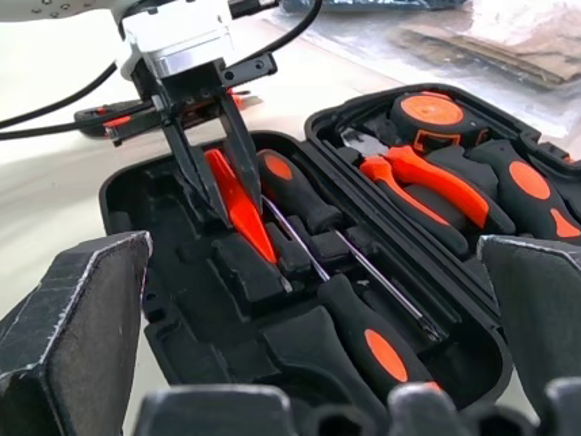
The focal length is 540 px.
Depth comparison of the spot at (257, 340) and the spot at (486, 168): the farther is the spot at (486, 168).
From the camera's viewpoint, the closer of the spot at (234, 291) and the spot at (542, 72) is the spot at (234, 291).
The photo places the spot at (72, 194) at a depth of 37.2 centimetres.
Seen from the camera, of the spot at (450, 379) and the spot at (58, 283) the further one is the spot at (450, 379).
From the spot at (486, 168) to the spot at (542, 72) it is 18.7 centimetres.
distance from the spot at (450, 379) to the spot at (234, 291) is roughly 11.3 centimetres
